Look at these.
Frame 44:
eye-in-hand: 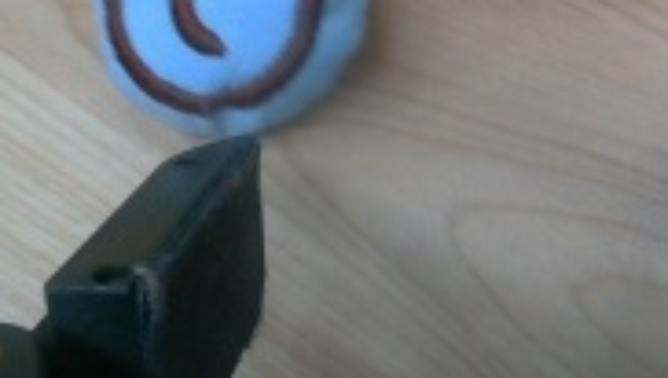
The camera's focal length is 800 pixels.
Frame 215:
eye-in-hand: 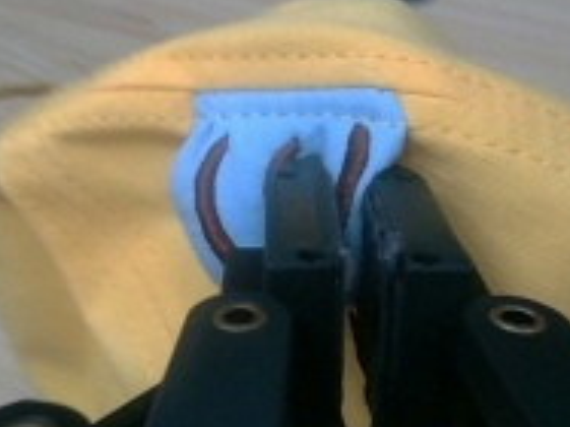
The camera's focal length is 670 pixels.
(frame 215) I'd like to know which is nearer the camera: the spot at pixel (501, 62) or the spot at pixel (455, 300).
The spot at pixel (455, 300)
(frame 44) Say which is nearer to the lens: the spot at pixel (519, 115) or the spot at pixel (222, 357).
The spot at pixel (222, 357)
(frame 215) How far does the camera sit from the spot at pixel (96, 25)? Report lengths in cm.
44.7 centimeters
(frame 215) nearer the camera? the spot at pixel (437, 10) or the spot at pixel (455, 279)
The spot at pixel (455, 279)
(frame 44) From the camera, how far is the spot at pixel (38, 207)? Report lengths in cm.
12.9 centimeters
